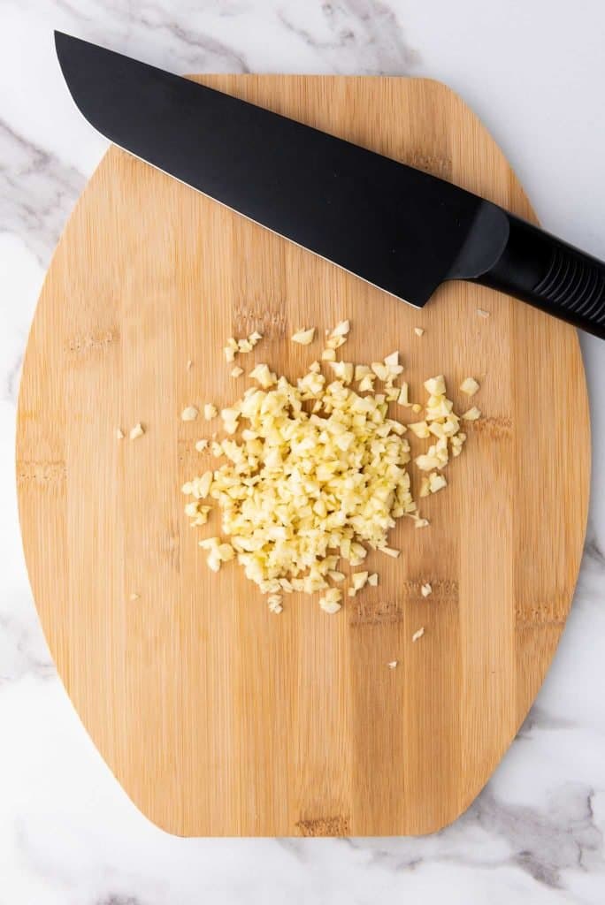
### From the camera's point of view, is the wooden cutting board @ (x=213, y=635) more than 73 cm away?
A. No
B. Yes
A

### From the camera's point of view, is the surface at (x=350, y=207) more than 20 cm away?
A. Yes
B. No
A

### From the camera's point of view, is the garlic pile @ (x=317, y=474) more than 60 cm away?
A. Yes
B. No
B

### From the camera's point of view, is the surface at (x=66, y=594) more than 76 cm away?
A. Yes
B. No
B

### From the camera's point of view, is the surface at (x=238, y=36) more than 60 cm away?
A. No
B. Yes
A

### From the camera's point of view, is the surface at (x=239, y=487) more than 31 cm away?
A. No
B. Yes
B

